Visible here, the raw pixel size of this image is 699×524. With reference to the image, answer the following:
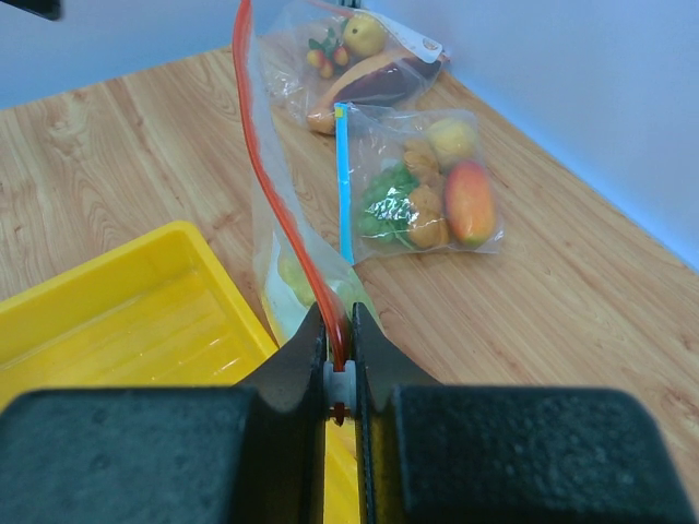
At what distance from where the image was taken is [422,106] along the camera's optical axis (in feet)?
1.993

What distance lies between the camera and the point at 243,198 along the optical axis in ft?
1.631

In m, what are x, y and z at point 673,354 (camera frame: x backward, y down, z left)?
(-0.419, 0.095, -0.330)

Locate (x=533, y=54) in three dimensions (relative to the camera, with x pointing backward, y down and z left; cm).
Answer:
(-55.0, -27.1, -24.8)

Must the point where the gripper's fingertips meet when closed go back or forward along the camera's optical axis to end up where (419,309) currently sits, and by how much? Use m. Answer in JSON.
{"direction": "forward", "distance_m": 0.281}

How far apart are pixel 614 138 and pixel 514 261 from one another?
20.9 cm

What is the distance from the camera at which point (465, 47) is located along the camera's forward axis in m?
0.635

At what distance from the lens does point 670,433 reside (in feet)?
0.104

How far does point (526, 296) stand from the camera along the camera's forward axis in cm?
44.6

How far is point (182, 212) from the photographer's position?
1.576 ft

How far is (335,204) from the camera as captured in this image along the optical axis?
1.641 feet

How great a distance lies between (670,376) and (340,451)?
0.338m

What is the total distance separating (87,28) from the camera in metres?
0.582

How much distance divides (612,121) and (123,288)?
574 mm

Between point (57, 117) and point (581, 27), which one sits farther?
point (57, 117)

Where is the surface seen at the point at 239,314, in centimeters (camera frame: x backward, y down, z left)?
(-34.9, 4.5, 8.6)

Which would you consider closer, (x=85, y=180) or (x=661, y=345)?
(x=661, y=345)

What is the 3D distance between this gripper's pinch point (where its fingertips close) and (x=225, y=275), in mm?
241

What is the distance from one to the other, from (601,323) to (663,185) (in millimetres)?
193

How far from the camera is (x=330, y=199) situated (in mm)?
504

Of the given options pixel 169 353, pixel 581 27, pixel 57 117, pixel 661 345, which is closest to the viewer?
pixel 169 353

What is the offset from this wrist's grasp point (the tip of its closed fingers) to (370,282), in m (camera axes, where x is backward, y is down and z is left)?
(-0.295, 0.003, -0.028)

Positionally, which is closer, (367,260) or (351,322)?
(351,322)

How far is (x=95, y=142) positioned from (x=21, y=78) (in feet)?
0.554

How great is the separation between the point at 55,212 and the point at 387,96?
16.39 inches

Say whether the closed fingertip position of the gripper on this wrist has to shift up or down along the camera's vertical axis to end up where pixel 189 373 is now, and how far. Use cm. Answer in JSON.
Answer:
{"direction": "down", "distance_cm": 8.2}

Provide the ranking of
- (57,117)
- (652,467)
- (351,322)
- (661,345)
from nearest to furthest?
(652,467) → (351,322) → (661,345) → (57,117)
